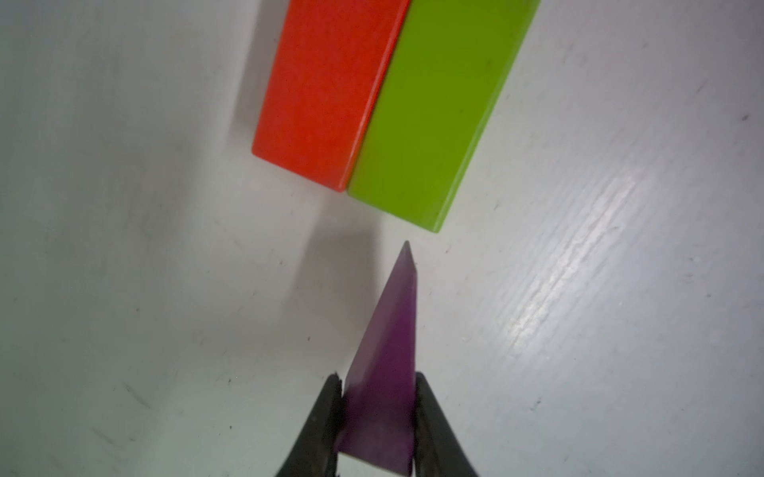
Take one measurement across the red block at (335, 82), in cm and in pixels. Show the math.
True size ≈ 2.9 cm
Endpoints: (274, 61), (377, 97)
Size in the image = √((377 - 274)² + (97 - 61)²) = 109 px
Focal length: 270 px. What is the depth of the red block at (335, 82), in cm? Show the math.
Distance = focal length · true size / size in the image = 270 · 2.9 / 109 = 7.2 cm
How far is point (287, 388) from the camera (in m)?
0.129
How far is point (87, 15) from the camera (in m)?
0.100
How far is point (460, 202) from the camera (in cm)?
10.2
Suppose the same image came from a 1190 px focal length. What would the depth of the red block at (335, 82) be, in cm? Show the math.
Distance = focal length · true size / size in the image = 1190 · 2.9 / 109 = 31.7 cm
